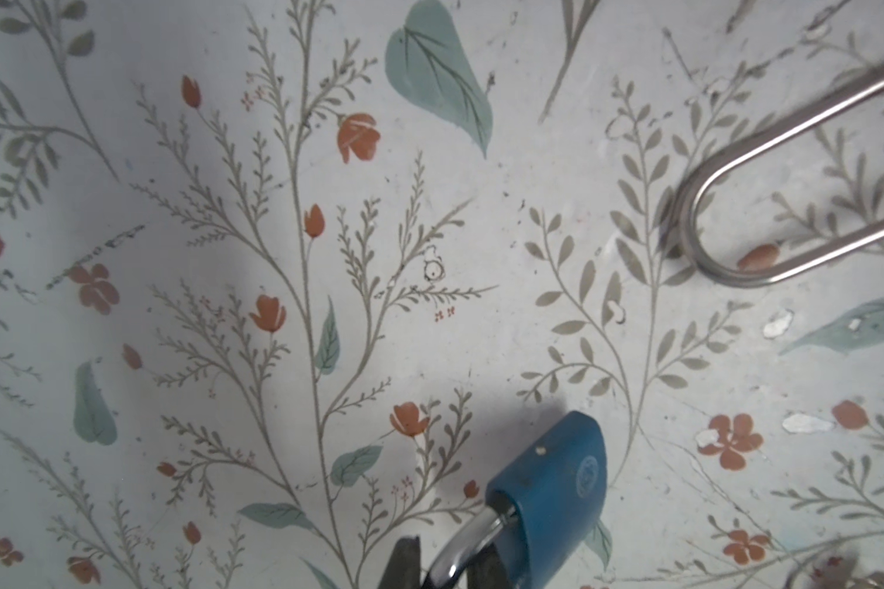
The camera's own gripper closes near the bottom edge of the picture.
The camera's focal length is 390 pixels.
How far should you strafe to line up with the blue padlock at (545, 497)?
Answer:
right by 2.4 cm
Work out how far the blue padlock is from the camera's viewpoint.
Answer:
approximately 9.0 cm
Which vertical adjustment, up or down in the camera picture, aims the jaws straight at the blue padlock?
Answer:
up
